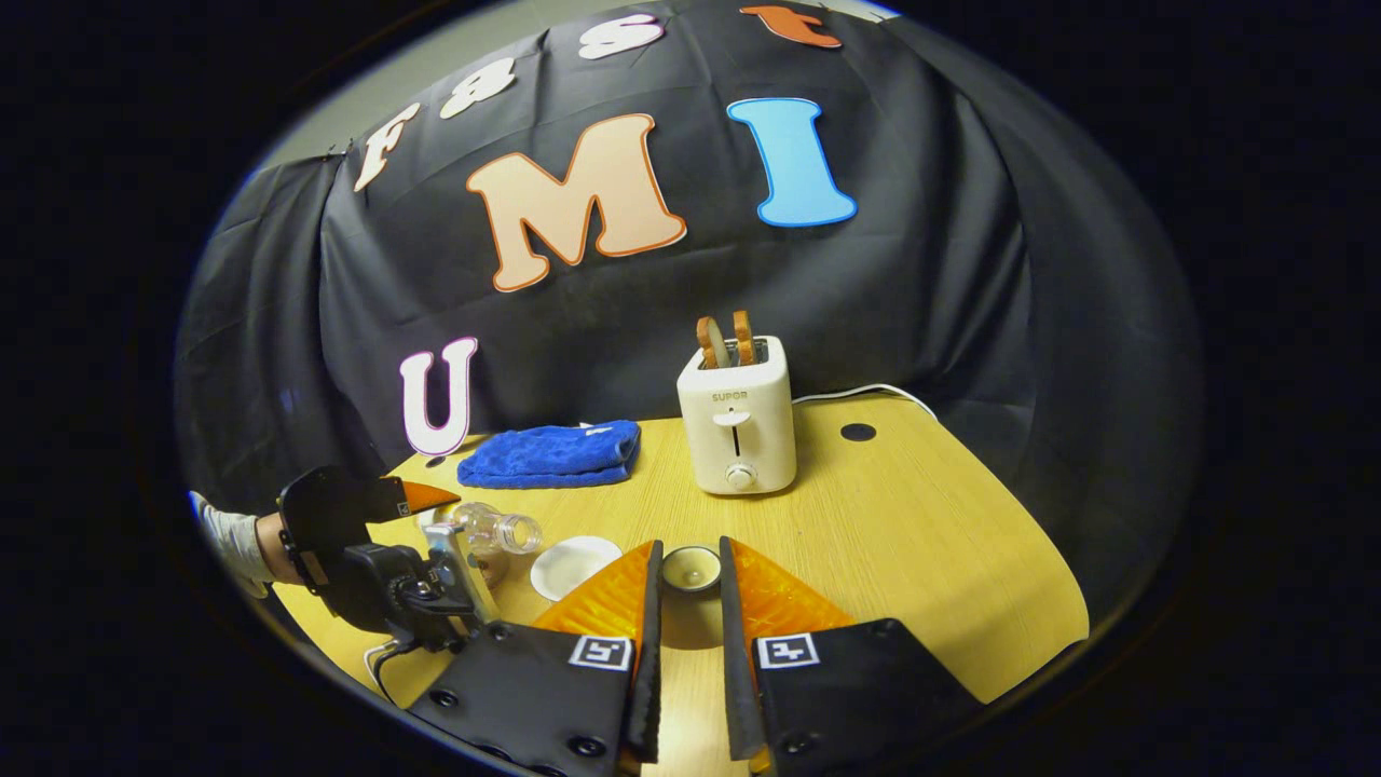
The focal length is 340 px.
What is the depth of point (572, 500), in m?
0.45
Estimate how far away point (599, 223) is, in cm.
51.8
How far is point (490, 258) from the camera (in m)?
0.55
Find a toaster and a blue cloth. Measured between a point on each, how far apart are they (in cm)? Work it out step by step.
Toaster: at (736, 397), depth: about 34.5 cm
Blue cloth: at (548, 457), depth: about 53.5 cm
Difference across the image: about 30.6 cm
Depth difference = 53.5 - 34.5 = 19.0 cm
Total distance = sqrt(difference across the image^2 + depth difference^2) = sqrt(30.6^2 + 19.0^2) = 36.0 cm
